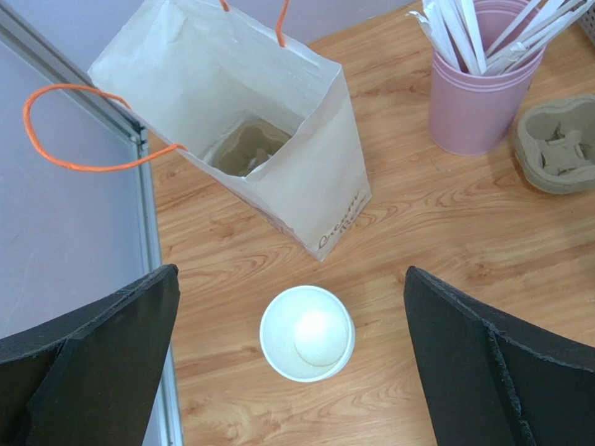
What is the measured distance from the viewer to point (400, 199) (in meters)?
0.54

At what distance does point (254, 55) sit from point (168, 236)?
324 millimetres

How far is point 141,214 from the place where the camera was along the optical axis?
2.185 feet

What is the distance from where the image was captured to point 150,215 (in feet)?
2.12

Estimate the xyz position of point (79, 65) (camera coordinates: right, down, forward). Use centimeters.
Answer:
(-32.8, -23.5, 59.5)

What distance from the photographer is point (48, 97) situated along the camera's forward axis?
557 mm

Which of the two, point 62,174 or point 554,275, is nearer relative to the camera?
point 554,275

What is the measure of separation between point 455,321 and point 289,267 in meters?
0.45

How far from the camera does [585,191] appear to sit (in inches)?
18.97

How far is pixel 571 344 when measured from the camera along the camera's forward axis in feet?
0.27

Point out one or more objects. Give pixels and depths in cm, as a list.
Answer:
- open paper bag (300, 177): 34.4 cm
- pulp cup carrier (249, 148): 59.5 cm

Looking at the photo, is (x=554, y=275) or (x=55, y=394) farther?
(x=554, y=275)

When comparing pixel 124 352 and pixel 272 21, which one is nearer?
pixel 124 352

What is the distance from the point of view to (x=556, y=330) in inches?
17.44

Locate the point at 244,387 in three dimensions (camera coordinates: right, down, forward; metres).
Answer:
(-0.068, 0.209, 0.506)

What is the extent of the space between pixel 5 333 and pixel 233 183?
0.28 metres

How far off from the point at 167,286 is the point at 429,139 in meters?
0.49

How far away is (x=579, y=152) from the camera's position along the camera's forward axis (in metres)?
0.47
